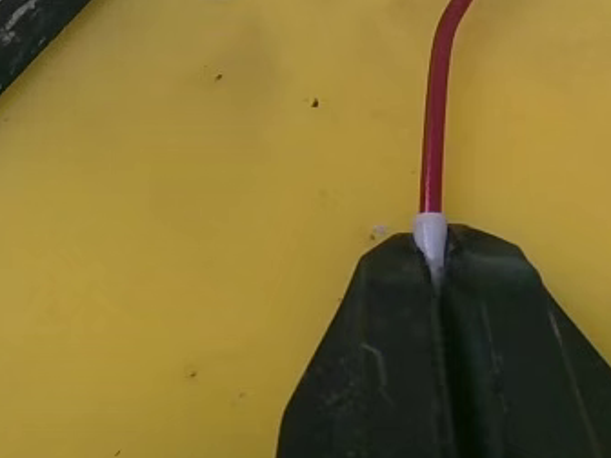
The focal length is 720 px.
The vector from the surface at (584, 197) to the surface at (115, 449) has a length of 2.8in.
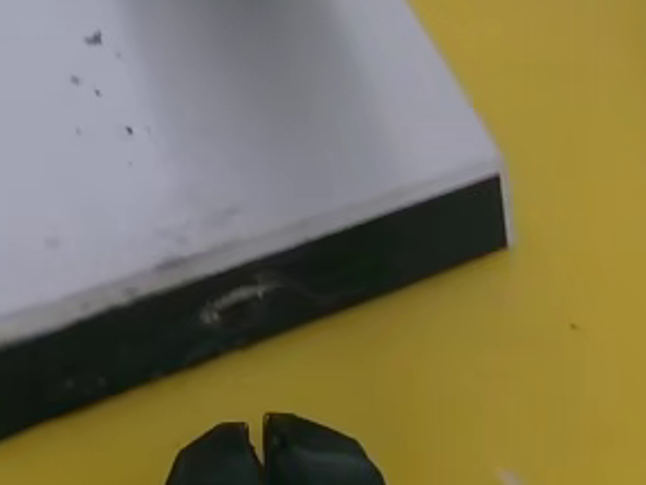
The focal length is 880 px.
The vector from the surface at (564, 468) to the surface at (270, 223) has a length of 1.8in.
